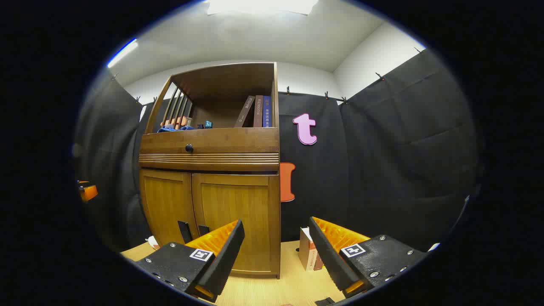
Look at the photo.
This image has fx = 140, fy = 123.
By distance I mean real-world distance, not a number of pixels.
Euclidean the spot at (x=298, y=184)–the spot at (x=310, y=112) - 27.3 inches
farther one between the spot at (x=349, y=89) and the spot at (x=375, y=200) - the spot at (x=349, y=89)
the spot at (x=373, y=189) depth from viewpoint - 30.1 inches
